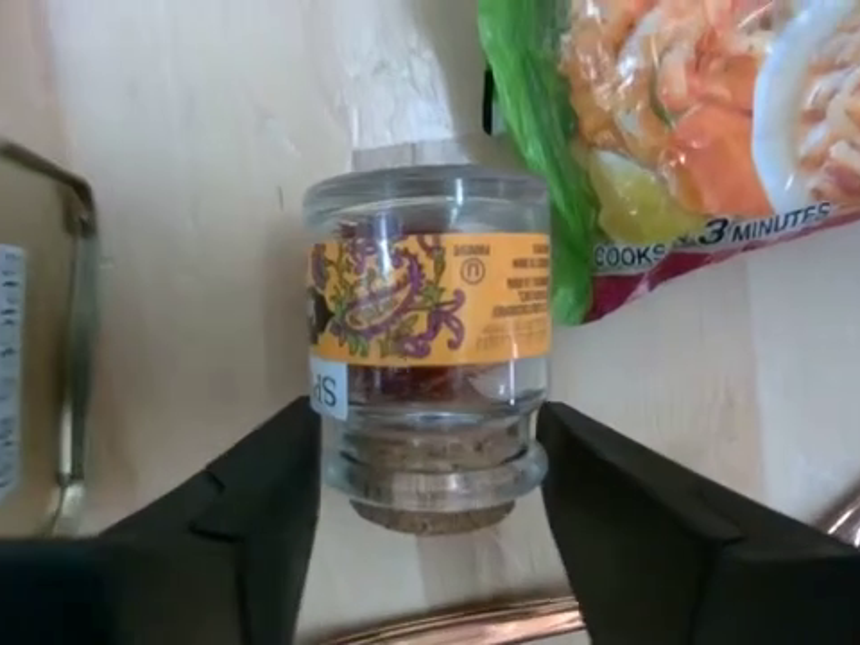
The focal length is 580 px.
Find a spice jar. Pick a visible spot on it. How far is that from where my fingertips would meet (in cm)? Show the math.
Where the fingertips would meet: at (435, 423), depth: about 10.9 cm
Spice jar: at (427, 269), depth: about 8.3 cm
Ahead = object depth - fingertip depth = 8.3 - 10.9 = -2.6 cm
Right of the fingertips: about -0.4 cm
Down from the fingertips: about -2.6 cm
Distance = sqrt(ahead^2 + right^2 + down^2) = sqrt((-2.6)^2 + (-0.4)^2 + (-2.6)^2) = 3.7 cm
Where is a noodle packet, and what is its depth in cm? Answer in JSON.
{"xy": [726, 124], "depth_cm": 9.6}
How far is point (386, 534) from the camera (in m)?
0.127
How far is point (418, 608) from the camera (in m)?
0.130
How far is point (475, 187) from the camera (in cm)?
8.4
